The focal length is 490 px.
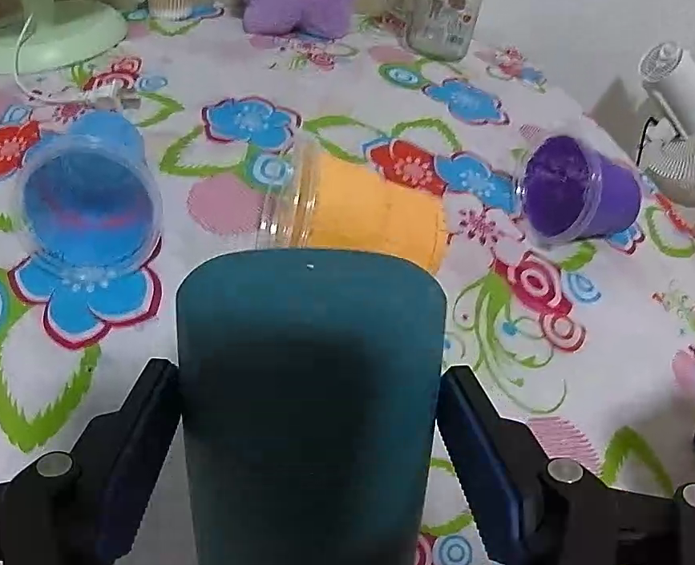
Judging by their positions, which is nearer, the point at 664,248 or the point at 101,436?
the point at 101,436

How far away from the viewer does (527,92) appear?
1.646 feet

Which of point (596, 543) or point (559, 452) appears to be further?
point (559, 452)

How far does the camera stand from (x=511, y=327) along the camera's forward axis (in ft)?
0.871

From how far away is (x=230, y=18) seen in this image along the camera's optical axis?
1.644ft

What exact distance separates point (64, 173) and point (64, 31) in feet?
0.972

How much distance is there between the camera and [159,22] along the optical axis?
0.471m

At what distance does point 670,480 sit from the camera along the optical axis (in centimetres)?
21.2

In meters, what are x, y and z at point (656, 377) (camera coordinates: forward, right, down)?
(0.258, 0.191, 0.062)

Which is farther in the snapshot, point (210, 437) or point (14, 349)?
point (14, 349)

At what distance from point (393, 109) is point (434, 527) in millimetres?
334

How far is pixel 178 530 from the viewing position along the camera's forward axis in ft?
0.541

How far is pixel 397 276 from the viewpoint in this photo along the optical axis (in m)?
0.103

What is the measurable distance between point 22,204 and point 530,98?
1.620 feet

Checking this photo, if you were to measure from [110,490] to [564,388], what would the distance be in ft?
0.765

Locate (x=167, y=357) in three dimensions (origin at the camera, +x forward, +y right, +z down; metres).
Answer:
(0.214, -0.082, 0.036)

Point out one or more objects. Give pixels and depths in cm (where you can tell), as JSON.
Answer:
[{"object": "purple cup", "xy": [581, 194]}, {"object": "orange cup", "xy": [366, 212], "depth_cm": 21.7}, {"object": "blue cup", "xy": [92, 201], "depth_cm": 23.6}, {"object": "teal cup", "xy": [308, 435], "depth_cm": 9.7}]

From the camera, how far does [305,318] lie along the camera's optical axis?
0.095m
